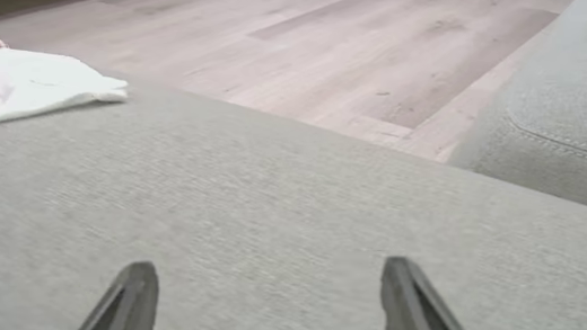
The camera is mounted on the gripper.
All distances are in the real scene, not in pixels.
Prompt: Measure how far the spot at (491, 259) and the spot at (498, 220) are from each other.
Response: around 0.04 metres

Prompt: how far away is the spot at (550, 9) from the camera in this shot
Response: around 2.17 metres

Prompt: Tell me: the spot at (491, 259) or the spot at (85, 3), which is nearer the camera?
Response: the spot at (491, 259)

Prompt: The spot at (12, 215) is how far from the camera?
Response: around 0.24 metres

